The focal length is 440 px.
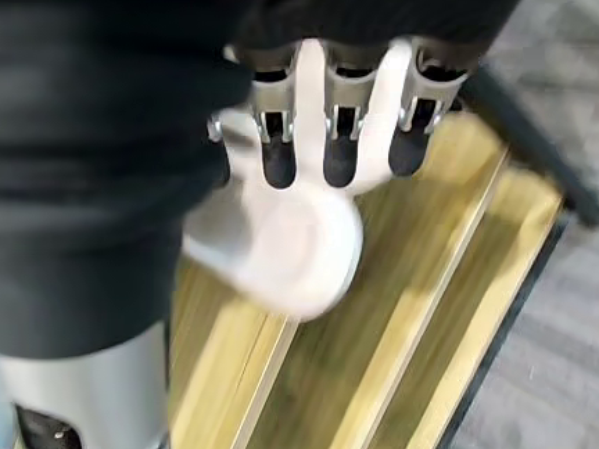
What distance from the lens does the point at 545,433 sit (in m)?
0.57

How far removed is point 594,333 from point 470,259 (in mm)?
172

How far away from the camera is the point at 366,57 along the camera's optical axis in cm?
12.9

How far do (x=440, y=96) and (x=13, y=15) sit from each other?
12.1 cm

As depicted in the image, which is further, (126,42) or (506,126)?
(506,126)

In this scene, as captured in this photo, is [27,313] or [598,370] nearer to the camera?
[27,313]

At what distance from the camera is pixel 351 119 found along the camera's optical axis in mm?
163

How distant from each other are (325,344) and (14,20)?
1.547 feet

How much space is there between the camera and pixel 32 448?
58 mm

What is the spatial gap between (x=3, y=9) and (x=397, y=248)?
0.43 metres

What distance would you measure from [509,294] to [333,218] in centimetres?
37.7

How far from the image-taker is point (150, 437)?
0.07 metres

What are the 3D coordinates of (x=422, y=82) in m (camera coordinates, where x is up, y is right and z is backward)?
(0.039, 0.034, -0.130)

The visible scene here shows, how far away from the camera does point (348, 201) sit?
27.7cm

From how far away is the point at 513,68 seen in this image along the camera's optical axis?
0.73 metres

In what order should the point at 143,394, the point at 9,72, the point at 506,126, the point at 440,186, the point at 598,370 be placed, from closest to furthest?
1. the point at 9,72
2. the point at 143,394
3. the point at 506,126
4. the point at 440,186
5. the point at 598,370

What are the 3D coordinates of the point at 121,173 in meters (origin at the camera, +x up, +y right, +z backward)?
(0.006, -0.021, -0.049)

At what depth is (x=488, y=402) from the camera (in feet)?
2.07

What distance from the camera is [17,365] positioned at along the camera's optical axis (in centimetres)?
5.1

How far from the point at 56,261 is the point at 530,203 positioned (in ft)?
1.98

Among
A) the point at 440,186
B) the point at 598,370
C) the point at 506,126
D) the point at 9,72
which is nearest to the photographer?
the point at 9,72

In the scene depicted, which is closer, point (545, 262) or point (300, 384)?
point (300, 384)

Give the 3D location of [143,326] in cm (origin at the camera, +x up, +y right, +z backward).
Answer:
(-1.4, -2.1, -5.7)
